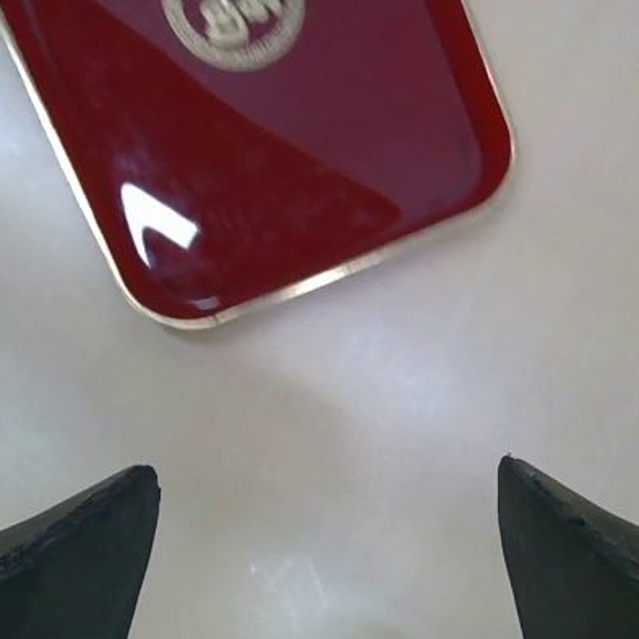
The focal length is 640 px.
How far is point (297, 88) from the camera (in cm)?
26.0
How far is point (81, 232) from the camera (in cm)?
25.4
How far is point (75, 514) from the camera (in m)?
0.108
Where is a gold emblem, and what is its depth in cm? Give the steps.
Pixel: (232, 33)
Edges: (179, 35), (297, 35)
Apparent size = 297 - 179 = 118 px
Actual size ≈ 4.7 cm
Distance from the camera = focal length × actual size / apparent size = 640 × 4.7 / 118 = 25.5 cm
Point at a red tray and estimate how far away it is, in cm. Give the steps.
Pixel: (250, 146)
Edges: (68, 176), (470, 29)
Apparent size = √((470 - 68)² + (176 - 29)²) = 428 px
Actual size ≈ 16.7 cm
Distance from the camera = focal length × actual size / apparent size = 640 × 16.7 / 428 = 25.0 cm
